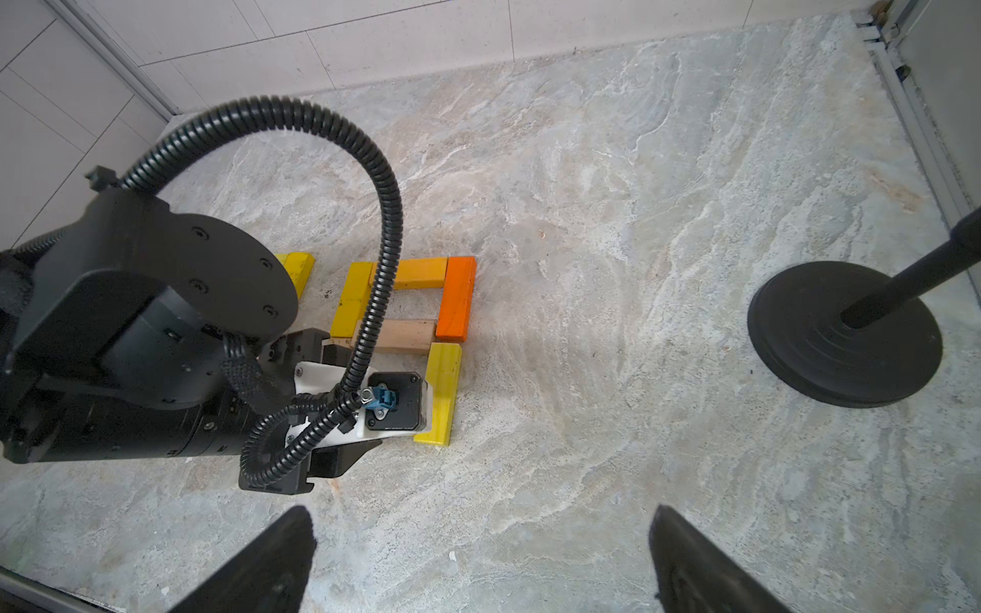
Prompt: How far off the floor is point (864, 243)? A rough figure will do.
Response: It's 0 inches up.

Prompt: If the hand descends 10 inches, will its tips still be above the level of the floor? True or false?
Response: False

